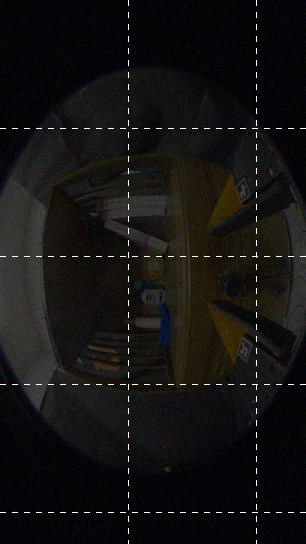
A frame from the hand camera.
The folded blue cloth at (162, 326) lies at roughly 43.7 cm from the camera.
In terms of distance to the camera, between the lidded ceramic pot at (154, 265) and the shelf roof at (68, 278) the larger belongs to the lidded ceramic pot.
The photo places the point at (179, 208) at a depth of 23.5 cm.
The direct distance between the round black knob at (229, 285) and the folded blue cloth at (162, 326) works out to 32.1 cm.
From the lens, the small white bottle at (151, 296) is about 53.8 cm away.
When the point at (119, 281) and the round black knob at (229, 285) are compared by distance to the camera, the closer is the round black knob at (229, 285).
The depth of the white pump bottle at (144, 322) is 53.2 cm.
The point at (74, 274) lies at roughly 40.2 cm from the camera.
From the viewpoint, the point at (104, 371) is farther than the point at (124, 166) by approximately 61.4 cm.
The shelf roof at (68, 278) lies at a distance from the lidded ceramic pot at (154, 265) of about 35.2 cm.
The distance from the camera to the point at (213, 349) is 22.2 cm.
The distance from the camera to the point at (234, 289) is 18.4 cm.
